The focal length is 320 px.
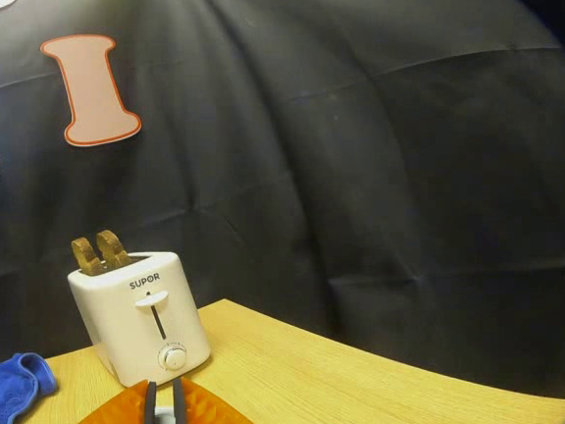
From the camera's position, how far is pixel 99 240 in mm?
360

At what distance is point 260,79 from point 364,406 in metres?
0.58

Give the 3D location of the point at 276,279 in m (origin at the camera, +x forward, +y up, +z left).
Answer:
(0.582, -0.141, 0.008)

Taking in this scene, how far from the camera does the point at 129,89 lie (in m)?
0.58

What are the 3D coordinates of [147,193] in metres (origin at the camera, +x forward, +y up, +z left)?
(0.564, 0.044, 0.257)

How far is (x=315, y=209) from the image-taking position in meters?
0.53

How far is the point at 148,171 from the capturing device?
1.882 feet

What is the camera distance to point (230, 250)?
0.61m

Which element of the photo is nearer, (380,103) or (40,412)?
(40,412)

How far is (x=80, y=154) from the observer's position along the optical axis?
482 millimetres

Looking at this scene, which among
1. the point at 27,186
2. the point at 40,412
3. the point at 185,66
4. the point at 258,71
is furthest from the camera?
the point at 185,66

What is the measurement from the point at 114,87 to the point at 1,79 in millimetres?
244

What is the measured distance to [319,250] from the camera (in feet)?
1.76

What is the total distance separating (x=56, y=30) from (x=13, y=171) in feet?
1.40

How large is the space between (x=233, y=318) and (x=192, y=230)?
0.24 metres

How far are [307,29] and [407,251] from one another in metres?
0.45

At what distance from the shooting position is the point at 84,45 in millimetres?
518

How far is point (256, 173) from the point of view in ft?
1.91

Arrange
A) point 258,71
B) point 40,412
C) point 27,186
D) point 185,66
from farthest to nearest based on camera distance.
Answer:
point 185,66 → point 258,71 → point 27,186 → point 40,412

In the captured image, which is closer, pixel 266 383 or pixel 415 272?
pixel 266 383

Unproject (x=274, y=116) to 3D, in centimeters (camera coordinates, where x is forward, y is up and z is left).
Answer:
(55.4, 19.5, 0.3)

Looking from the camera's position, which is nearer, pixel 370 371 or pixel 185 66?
pixel 370 371

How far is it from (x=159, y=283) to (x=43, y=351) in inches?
13.55
